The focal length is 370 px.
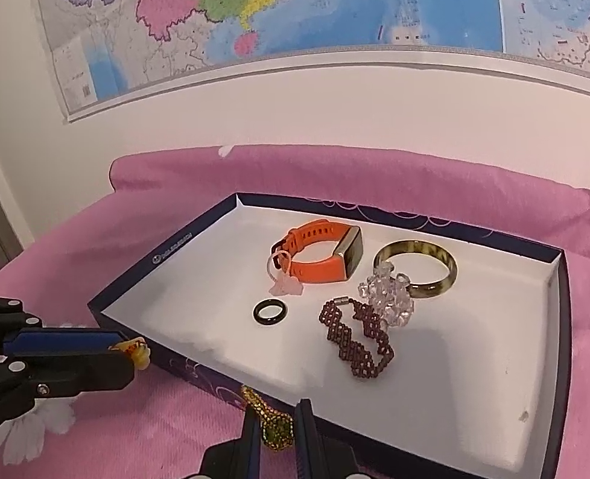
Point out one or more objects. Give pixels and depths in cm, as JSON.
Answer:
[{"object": "green pendant", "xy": [276, 431], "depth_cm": 11.6}]

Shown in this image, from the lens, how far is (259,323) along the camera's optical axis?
0.223 metres

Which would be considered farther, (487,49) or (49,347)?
(487,49)

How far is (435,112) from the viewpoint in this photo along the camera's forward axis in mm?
314

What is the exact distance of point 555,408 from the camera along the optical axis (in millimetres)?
123

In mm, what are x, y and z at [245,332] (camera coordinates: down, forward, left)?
(55, 217, 30)

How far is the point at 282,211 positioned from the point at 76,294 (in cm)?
20.1

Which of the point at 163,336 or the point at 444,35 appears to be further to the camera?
the point at 444,35

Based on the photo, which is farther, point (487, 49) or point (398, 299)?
point (487, 49)

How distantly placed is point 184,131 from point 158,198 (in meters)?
0.101

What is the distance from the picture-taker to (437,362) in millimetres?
179

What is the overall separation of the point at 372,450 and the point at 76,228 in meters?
0.460

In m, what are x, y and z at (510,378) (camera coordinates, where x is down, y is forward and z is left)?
(0.066, 0.161, -0.115)

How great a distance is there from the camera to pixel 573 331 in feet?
0.576

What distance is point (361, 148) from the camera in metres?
0.368

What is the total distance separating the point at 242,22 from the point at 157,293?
30.6 centimetres

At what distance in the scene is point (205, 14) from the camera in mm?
374

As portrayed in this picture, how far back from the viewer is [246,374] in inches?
7.52
